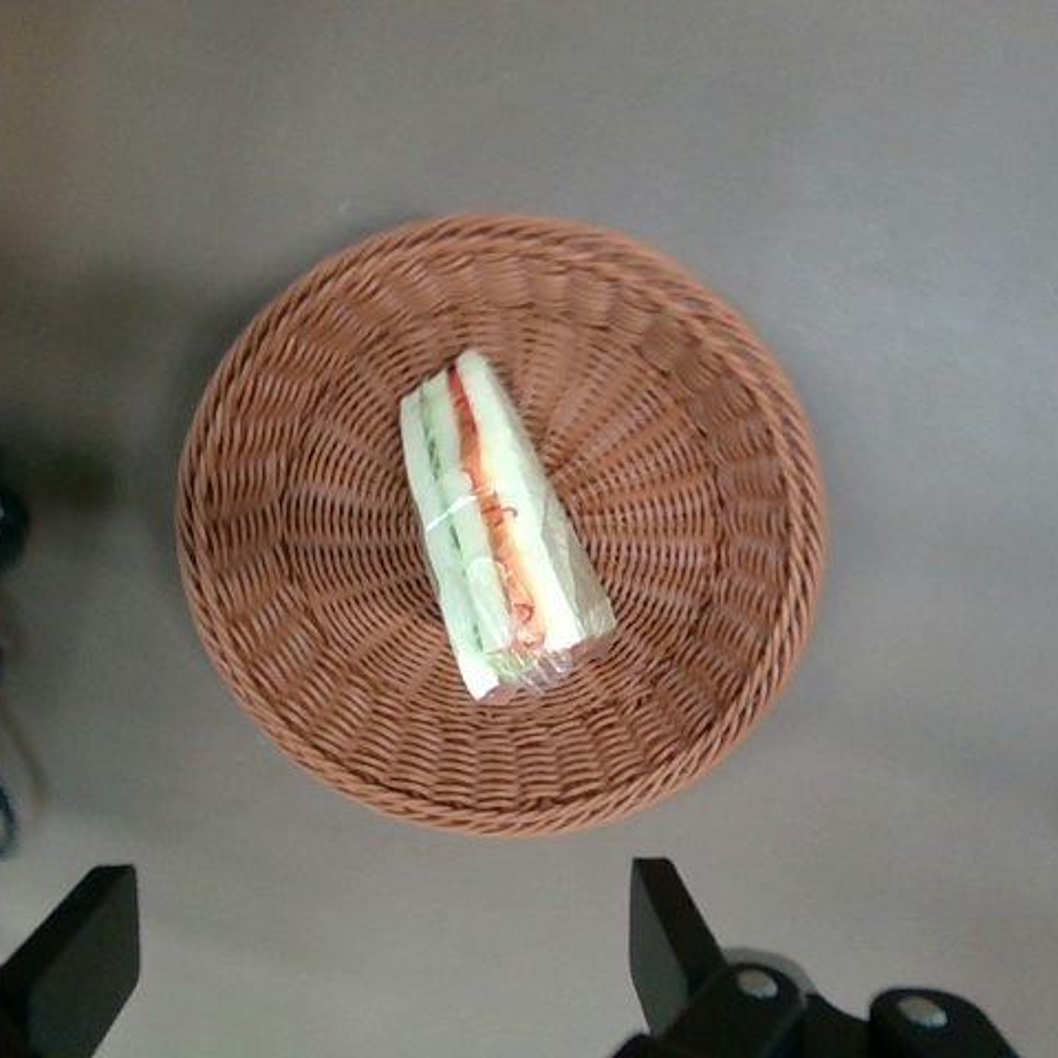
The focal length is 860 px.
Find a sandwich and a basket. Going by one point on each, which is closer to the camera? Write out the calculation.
Sandwich: at (501, 532), depth ≈ 34.1 cm
Basket: at (281, 664), depth ≈ 42.9 cm
Compare the depths: 34.1 < 42.9
Closer: sandwich
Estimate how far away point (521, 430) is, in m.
0.375
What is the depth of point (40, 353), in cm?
42.9
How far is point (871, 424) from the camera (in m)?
0.415
